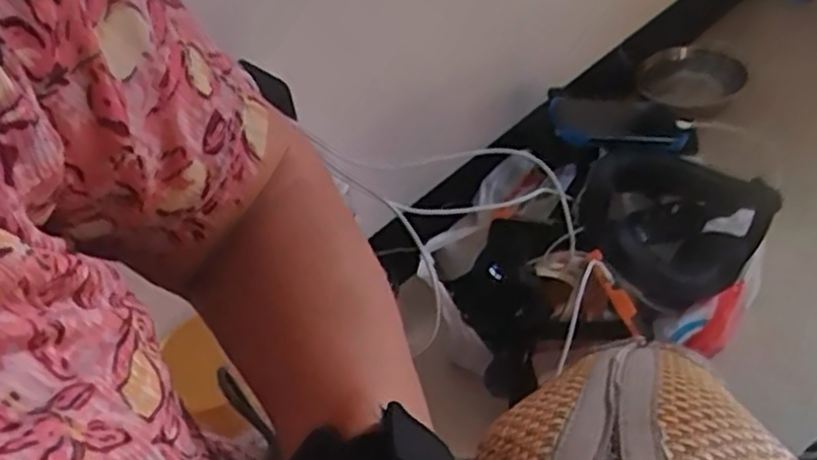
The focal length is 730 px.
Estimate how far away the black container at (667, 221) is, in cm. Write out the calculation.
Endpoints: (579, 201), (757, 250)
Physical span ≈ 20.3 cm
Apparent span = √((757 − 579)² + (250 − 201)²) = 185 px
Distance = focal length × physical span ÷ apparent span = 730 × 20.3 ÷ 185 = 80.1 cm
